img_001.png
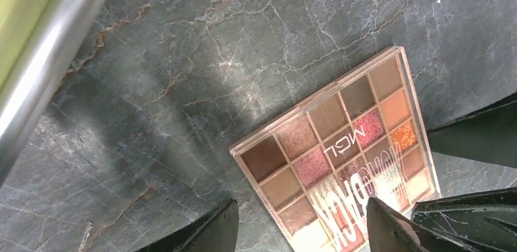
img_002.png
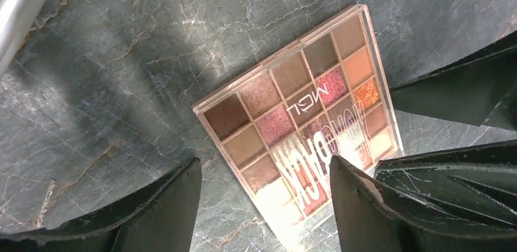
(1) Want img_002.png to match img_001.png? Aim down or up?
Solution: up
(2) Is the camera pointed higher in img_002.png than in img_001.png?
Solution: no
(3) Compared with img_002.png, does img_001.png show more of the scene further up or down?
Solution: up
